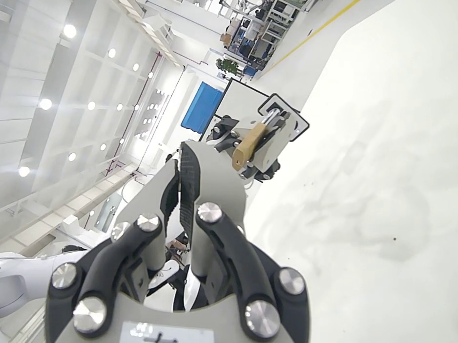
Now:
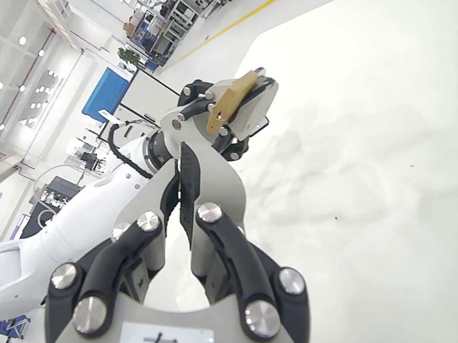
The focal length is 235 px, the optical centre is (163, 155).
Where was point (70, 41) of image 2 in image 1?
[174, 60]
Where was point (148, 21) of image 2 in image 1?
[245, 27]
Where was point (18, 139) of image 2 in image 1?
[134, 150]
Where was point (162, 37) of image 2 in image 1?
[260, 41]
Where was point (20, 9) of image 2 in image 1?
[132, 41]
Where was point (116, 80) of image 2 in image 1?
[211, 93]
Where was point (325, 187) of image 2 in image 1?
[383, 206]
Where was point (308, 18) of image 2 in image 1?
[393, 11]
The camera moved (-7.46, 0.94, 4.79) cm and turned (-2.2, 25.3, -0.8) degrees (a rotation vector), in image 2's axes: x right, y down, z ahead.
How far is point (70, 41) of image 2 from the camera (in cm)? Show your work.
Match in image 1: (174, 60)
Lens distortion: small
Without the rotation = (174, 60) rotated by (2.2, -25.3, 0.8) degrees = (66, 40)
Shift in x = 66 - 70 = -4 px, too small to triangulate
Depth: about 545.4 cm
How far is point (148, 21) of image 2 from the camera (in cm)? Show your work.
Match in image 1: (245, 27)
Lens distortion: small
Without the rotation = (245, 27) rotated by (2.2, -25.3, 0.8) degrees = (140, 23)
Shift in x = 140 - 148 = -8 px, too small to triangulate
Depth: about 531.4 cm
